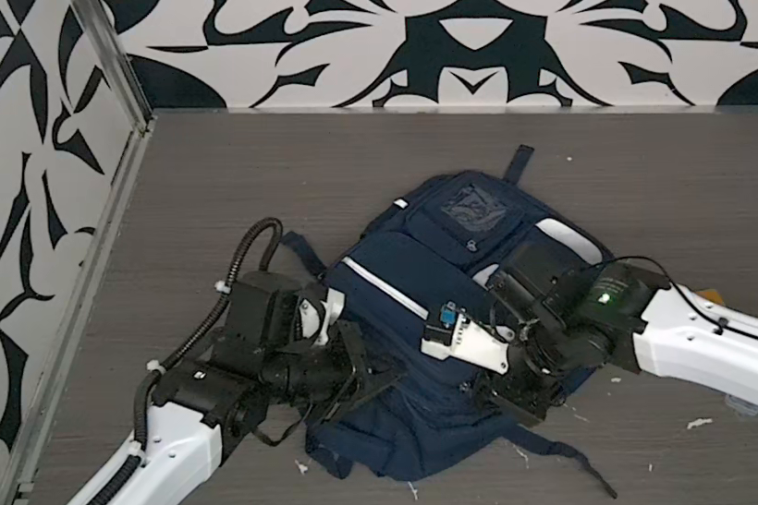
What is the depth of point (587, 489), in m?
0.843
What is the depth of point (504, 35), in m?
1.177
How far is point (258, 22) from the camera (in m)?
1.148
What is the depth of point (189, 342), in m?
0.642
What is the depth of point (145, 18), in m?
1.144
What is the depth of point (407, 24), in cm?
116.4
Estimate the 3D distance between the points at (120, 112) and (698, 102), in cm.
104.9
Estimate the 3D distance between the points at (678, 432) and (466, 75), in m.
0.672
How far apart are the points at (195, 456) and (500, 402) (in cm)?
28.5
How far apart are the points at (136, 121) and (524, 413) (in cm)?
93.4
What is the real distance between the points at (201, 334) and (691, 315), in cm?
43.2
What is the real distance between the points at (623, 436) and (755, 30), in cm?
70.0
